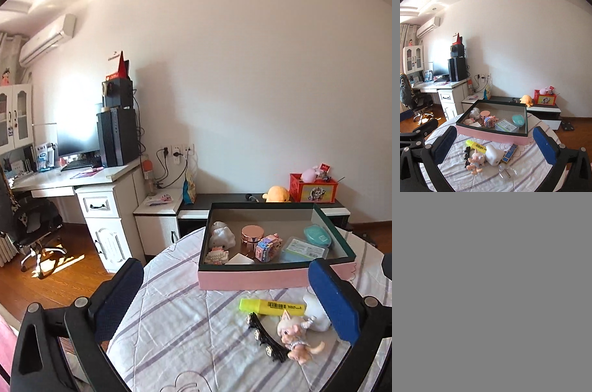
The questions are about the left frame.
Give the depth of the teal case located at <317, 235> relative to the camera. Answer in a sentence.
The distance from the camera to the teal case located at <317, 235> is 39.9 centimetres.
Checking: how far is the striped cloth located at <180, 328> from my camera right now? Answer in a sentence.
The distance between the camera and the striped cloth located at <180, 328> comes out to 24.3 centimetres.
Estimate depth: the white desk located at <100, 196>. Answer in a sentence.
The depth of the white desk located at <100, 196> is 98.5 centimetres.
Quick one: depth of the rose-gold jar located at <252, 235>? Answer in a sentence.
The z-distance from the camera to the rose-gold jar located at <252, 235> is 37.8 centimetres.
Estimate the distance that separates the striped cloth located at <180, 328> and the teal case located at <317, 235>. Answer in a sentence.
The segment joining the striped cloth located at <180, 328> and the teal case located at <317, 235> has a length of 32.9 centimetres.
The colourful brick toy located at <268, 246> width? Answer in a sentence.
The colourful brick toy located at <268, 246> measures 6.0 centimetres across.
